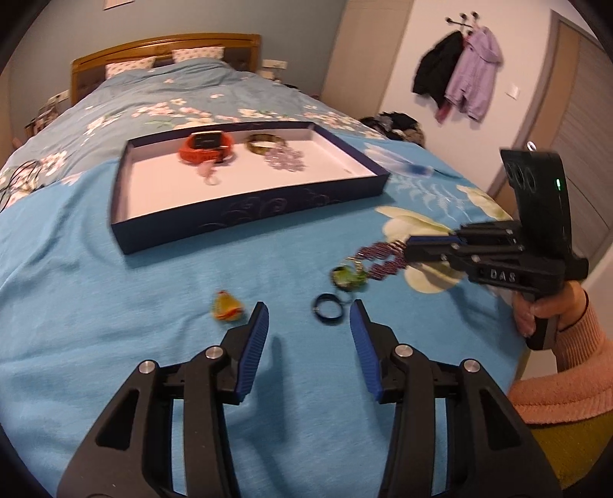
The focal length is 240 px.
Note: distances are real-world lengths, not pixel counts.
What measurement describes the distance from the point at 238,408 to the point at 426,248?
0.187 metres

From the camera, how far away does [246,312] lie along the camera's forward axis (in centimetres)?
14.2

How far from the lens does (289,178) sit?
266 mm

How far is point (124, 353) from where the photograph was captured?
0.317ft

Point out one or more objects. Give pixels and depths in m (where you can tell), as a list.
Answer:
- yellow charm (227, 308): 0.132 m
- black ring (328, 305)

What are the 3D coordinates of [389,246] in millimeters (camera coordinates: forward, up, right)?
(218, 1, 77)

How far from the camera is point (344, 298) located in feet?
0.544

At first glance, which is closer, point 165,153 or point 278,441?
point 278,441

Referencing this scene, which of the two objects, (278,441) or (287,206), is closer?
(278,441)

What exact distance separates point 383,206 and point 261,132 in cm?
21.2

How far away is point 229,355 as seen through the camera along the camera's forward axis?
0.249ft

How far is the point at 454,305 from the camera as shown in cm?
18.1

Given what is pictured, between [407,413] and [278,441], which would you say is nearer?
[407,413]

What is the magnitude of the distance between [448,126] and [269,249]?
175.7 cm

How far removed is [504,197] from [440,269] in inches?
58.85

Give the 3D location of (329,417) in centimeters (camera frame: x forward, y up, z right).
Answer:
(10.5, -9.4, 1.1)

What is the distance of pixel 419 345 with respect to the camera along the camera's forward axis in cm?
14.8

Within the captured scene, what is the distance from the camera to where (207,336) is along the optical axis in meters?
0.123
